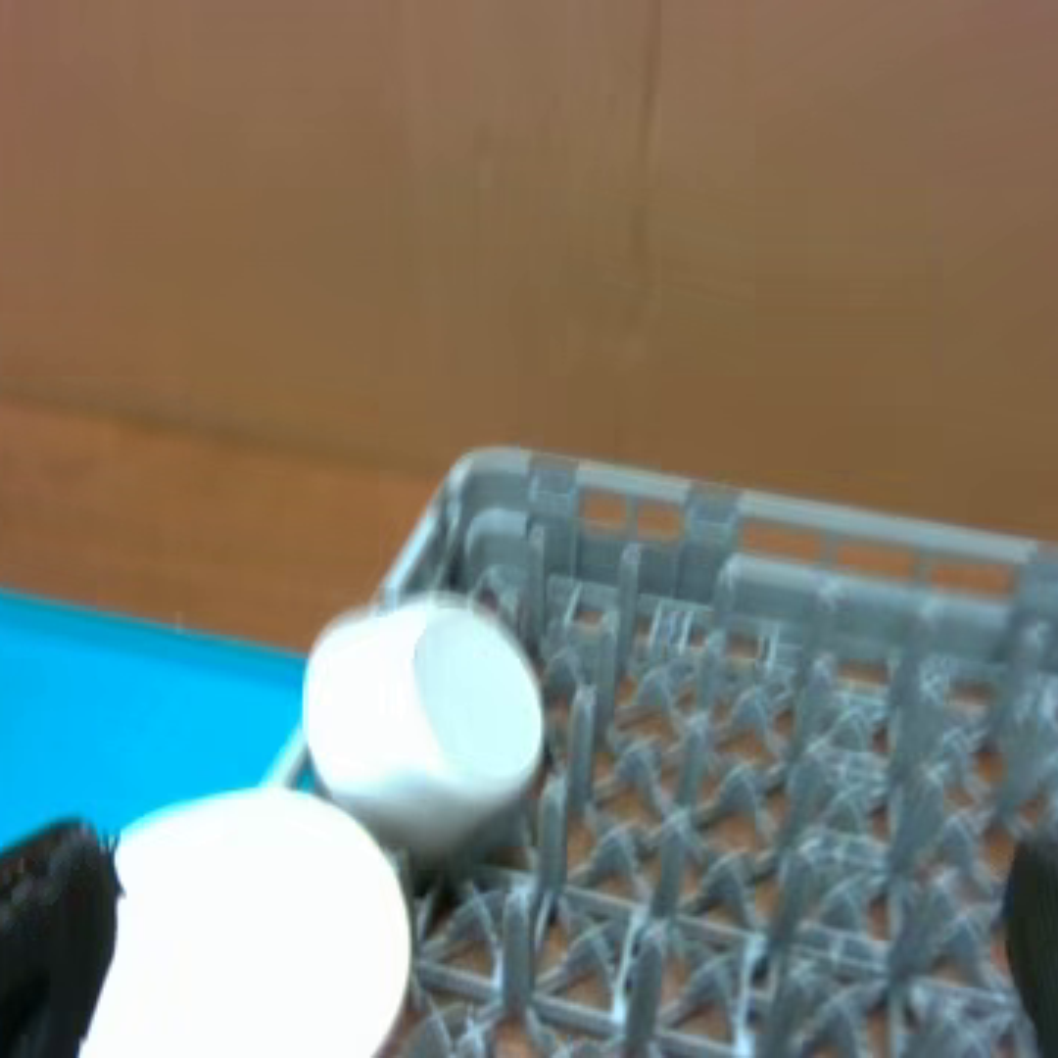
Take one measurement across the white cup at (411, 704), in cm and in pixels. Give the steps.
Physical size: about 11.1 cm
Edges: (332, 625), (510, 804)
Apparent size = sqrt((510 - 332)^2 + (804 - 625)^2) = 252 px
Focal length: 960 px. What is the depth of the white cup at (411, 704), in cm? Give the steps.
Distance from the camera = focal length * physical size / apparent size = 960 * 11.1 / 252 = 42.3 cm
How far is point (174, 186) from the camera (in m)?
0.656
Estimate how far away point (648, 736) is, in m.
0.524
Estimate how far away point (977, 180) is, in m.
0.522
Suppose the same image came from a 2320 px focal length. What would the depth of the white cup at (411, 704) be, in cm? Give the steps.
Distance from the camera = focal length * physical size / apparent size = 2320 * 11.1 / 252 = 102.2 cm
